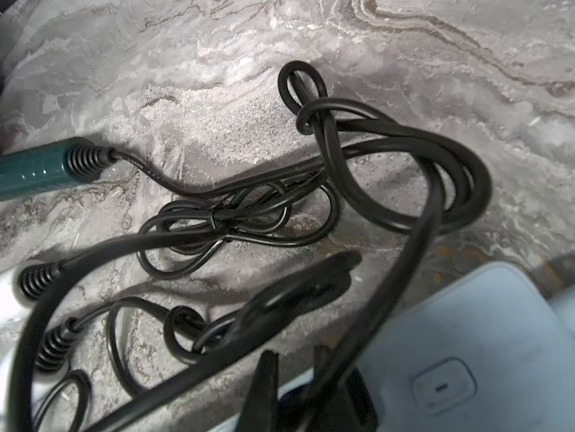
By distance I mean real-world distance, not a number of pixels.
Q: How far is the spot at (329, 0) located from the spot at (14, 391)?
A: 20.5 cm
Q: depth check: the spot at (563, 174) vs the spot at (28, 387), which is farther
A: the spot at (563, 174)
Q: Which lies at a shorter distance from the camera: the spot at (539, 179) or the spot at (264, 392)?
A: the spot at (264, 392)
